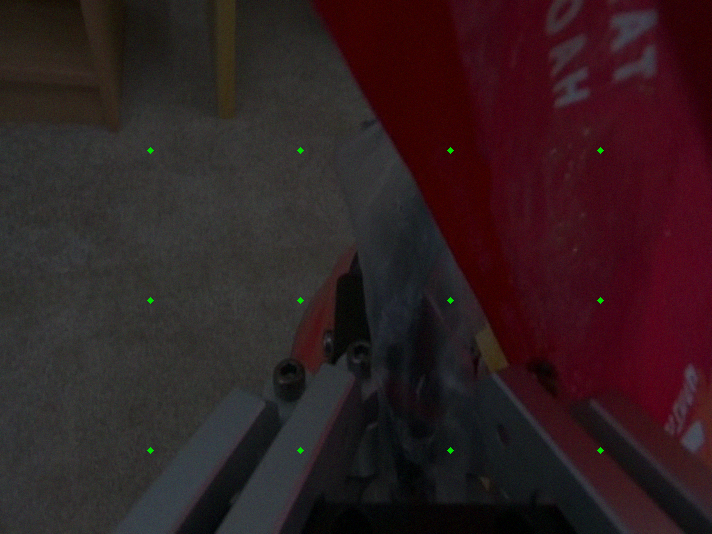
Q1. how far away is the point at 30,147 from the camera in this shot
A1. Seen from the camera, the point at 30,147 lies at a depth of 0.496 metres.

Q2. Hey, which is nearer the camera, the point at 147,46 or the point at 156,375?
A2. Out of the point at 147,46 and the point at 156,375, closest to the camera is the point at 156,375.

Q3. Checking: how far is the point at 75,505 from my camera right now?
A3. The point at 75,505 appears at a camera distance of 0.328 metres.

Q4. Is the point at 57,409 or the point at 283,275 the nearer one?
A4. Out of the point at 57,409 and the point at 283,275, closest to the camera is the point at 57,409.

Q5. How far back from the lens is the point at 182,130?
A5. The range from the camera to the point at 182,130 is 0.592 metres.

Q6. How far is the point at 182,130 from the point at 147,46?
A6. Straight-line distance, the point at 182,130 to the point at 147,46: 0.196 metres.

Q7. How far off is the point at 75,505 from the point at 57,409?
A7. The direct distance between the point at 57,409 and the point at 75,505 works out to 0.077 metres.

